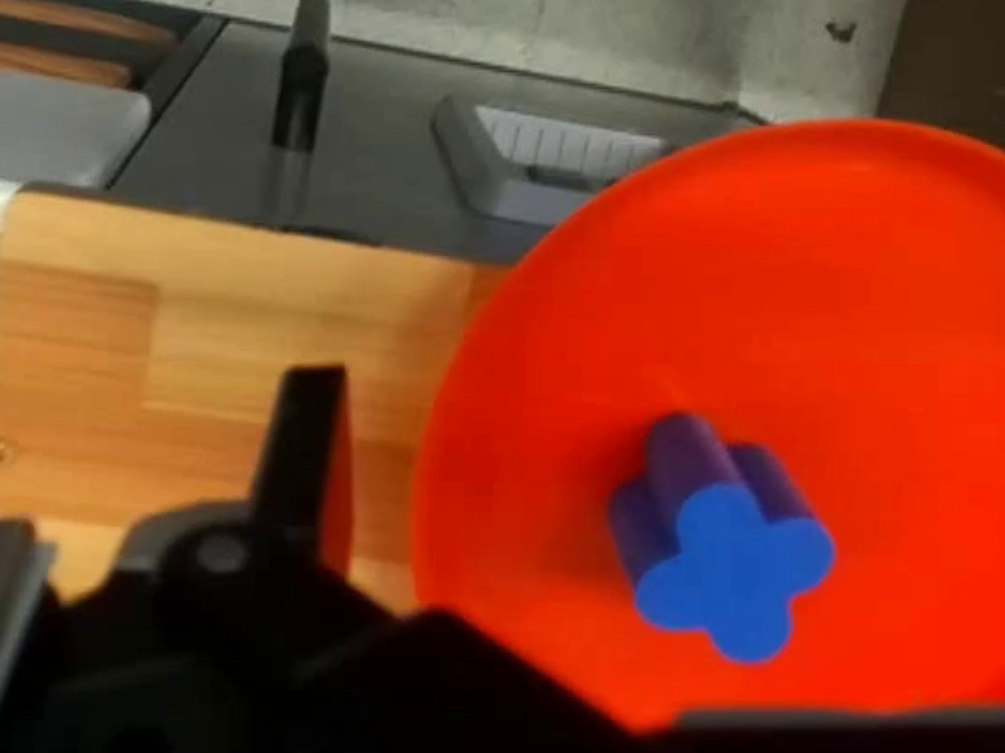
- Please work out how wide the blue block at x=733, y=566 is. Answer in centimeters. Spell it out.
- Five centimetres.
- Looking at this photo, what's the depth of the orange plate at x=883, y=299? Answer in centimeters. Spell it out.
- Thirty-two centimetres.
